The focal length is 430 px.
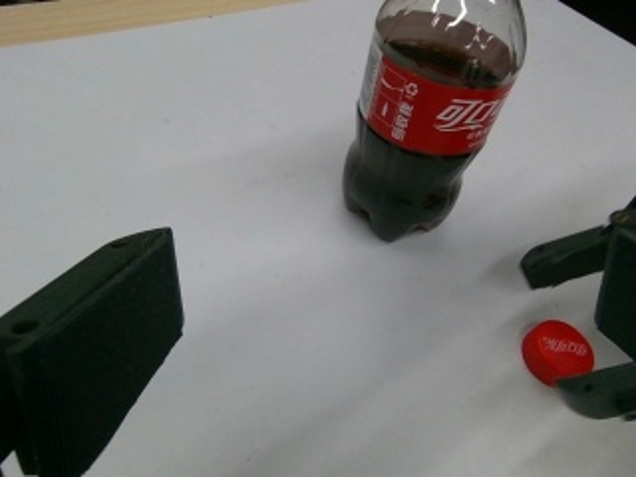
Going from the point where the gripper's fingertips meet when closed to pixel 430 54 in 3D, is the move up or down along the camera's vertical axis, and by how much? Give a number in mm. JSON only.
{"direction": "up", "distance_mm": 74}

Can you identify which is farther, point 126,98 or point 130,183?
point 126,98

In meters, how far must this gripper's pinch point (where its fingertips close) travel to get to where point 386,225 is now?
0.11

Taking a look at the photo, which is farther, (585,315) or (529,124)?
(529,124)

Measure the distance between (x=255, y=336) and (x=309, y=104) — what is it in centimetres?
17.3

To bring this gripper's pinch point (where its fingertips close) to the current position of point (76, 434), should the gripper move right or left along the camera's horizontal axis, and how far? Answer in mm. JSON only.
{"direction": "left", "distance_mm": 56}

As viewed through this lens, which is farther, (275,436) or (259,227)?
(259,227)

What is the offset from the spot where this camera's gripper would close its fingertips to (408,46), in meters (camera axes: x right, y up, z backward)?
(0.012, 0.078, -0.042)

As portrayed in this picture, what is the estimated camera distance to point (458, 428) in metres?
0.17

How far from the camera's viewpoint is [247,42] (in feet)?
1.11

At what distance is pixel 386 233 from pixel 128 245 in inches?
6.20

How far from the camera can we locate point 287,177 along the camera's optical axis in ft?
0.83

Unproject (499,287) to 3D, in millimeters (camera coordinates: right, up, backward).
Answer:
(97, -26, -221)

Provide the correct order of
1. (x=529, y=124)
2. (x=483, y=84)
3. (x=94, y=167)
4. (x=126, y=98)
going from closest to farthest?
(x=483, y=84)
(x=94, y=167)
(x=126, y=98)
(x=529, y=124)

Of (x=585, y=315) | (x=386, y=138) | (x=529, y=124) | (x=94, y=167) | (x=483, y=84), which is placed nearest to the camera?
(x=483, y=84)

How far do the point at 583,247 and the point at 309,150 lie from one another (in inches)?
6.39

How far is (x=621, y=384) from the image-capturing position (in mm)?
144

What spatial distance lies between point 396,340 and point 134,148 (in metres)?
0.18

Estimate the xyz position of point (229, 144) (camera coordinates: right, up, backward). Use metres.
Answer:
(-0.052, 0.057, -0.265)

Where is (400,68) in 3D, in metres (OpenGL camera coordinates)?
(0.031, 0.064, -0.159)

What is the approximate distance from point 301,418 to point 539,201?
0.654ft

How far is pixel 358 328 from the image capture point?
0.651ft

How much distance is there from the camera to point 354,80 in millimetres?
322

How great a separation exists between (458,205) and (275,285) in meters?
0.12

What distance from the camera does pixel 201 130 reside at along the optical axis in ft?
0.89

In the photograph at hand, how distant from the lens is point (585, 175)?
286mm

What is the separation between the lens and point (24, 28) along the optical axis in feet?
1.10
